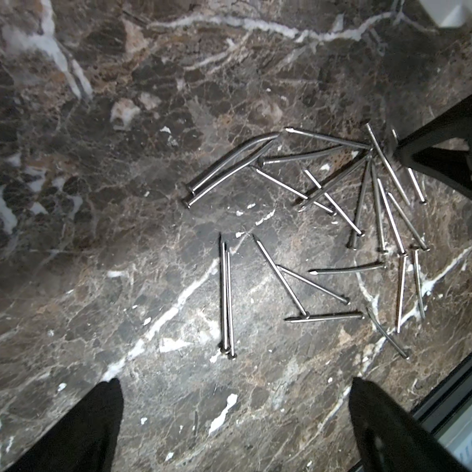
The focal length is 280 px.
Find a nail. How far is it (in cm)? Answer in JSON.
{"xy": [256, 238], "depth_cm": 18.7}
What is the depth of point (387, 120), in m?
0.218
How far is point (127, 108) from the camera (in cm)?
14.7
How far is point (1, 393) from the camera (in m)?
0.143
